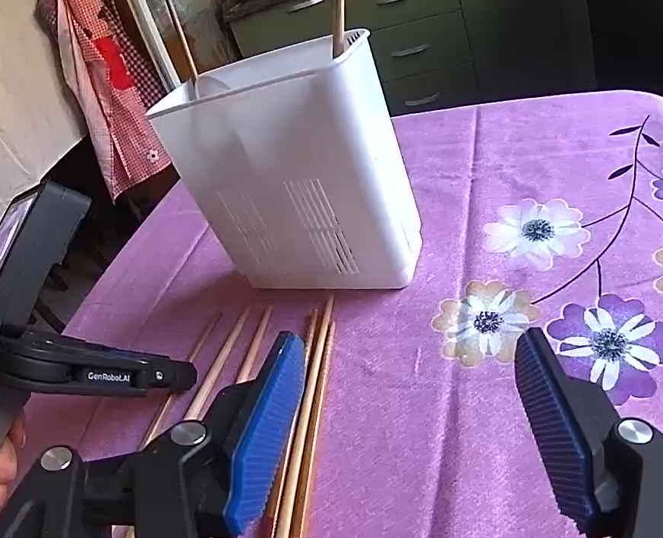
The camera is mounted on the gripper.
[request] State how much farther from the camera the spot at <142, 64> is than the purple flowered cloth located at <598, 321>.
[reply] Approx. 94.5 cm.
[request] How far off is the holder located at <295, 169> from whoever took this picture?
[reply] Approx. 25.8 cm.
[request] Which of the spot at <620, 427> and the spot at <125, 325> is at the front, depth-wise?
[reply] The spot at <620, 427>.
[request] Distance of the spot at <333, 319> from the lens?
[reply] Approx. 31.2 cm.
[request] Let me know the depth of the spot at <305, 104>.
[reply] Approx. 22.3 cm.
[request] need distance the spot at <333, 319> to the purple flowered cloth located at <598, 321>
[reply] Approx. 16.8 cm.
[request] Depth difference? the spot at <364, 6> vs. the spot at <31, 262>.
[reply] Approx. 135.3 cm.
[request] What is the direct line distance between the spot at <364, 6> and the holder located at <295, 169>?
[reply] Approx. 159.0 cm.
